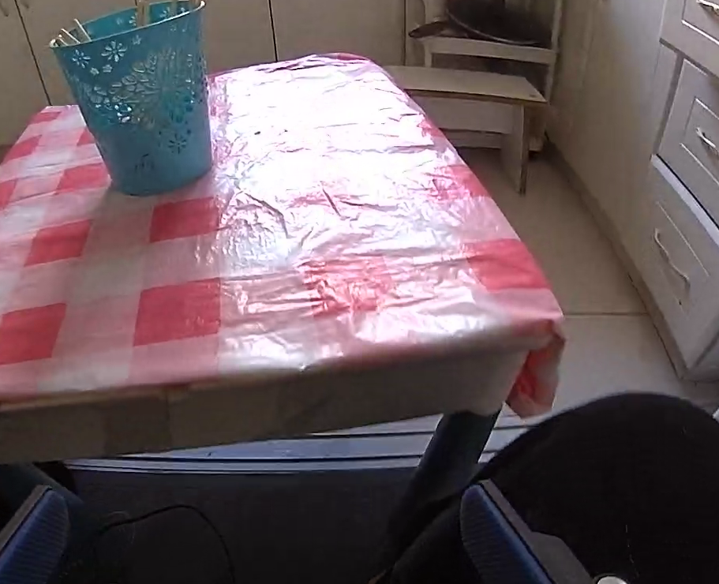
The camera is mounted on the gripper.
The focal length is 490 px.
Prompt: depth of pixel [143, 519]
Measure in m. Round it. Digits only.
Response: 0.58

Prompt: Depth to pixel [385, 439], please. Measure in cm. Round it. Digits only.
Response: 70

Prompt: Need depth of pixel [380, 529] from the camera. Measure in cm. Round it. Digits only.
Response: 60

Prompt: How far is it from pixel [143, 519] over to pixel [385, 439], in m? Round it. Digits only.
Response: 0.38

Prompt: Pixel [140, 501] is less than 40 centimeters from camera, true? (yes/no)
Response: no

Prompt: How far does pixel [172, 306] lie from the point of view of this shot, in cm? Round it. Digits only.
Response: 30

